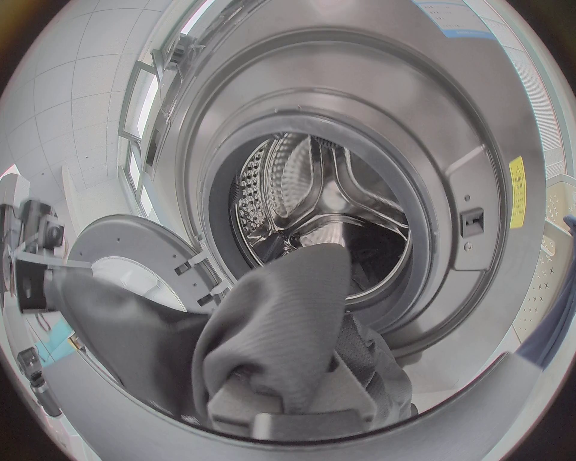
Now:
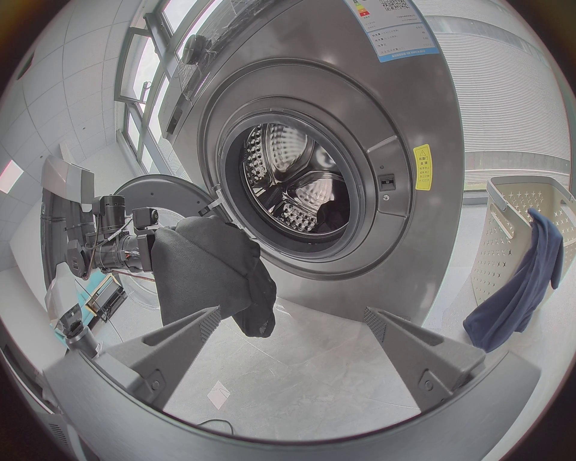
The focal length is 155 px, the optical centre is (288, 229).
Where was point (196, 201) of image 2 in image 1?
[172, 254]
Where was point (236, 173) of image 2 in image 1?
[226, 218]
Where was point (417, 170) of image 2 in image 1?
[513, 198]
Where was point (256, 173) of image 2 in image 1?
[253, 219]
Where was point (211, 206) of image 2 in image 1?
[192, 262]
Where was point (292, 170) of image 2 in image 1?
[295, 215]
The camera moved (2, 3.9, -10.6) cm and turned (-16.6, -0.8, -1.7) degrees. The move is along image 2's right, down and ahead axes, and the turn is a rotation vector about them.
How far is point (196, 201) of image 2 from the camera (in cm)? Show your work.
In image 1: (172, 254)
Lens distortion: too large to triangulate
Estimated depth ~ 36.2 cm
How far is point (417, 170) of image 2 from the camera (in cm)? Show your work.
In image 1: (513, 198)
Lens distortion: too large to triangulate
Estimated depth ~ 14.1 cm
